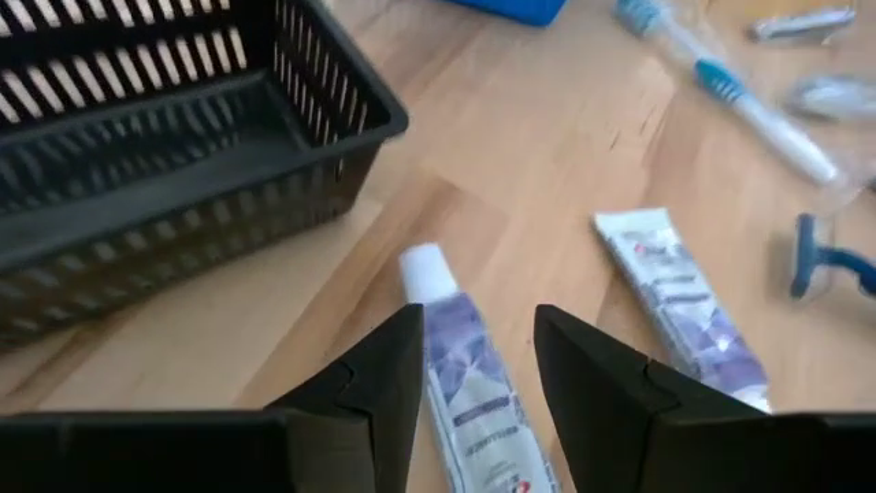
Query: If the white tube seen at [463, 369] tows the toothbrush seen at [746, 102] behind it, which way is the pair heading in the image, right or left?
Result: Left
Query: To avoid crossing, the arm entering from the image's right edge should take which object, the toothbrush seen at [746, 102] or the white tube seen at [463, 369]?
Result: The toothbrush
